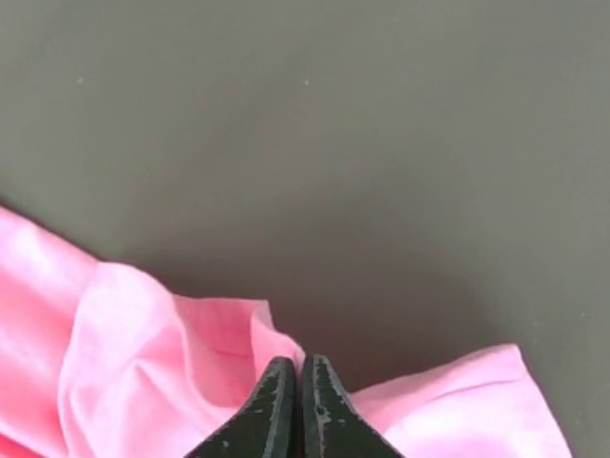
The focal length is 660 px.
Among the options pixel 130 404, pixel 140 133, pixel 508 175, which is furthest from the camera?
pixel 508 175

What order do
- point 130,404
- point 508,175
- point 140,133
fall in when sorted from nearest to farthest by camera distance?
point 130,404
point 140,133
point 508,175

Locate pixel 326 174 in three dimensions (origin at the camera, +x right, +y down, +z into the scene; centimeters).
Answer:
(0.9, -2.4, 29.7)

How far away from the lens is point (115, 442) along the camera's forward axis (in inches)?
9.93

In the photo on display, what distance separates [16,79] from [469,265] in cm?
21.4

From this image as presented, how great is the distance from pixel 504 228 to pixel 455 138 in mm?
49

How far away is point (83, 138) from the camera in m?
0.28

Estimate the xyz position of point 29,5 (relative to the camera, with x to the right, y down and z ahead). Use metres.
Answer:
(-0.111, -0.090, 0.273)

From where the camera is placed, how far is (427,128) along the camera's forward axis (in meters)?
0.30

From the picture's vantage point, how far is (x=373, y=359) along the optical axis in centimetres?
30.8

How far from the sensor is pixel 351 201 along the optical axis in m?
0.30

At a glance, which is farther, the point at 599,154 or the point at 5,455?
the point at 599,154

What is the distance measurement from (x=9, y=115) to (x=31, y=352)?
0.10 meters

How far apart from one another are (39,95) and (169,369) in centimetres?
12.5

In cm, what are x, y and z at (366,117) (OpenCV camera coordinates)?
(2.7, -4.9, 29.8)

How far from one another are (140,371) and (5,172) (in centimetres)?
10.0

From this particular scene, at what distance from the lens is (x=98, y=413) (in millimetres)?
258

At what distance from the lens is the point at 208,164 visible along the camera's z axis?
28.9 cm

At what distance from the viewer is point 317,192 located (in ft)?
0.98

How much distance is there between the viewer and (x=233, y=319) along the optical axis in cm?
28.7

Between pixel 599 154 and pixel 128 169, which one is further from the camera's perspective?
pixel 599 154

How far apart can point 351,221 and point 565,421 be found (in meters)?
0.15

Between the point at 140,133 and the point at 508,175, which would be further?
the point at 508,175
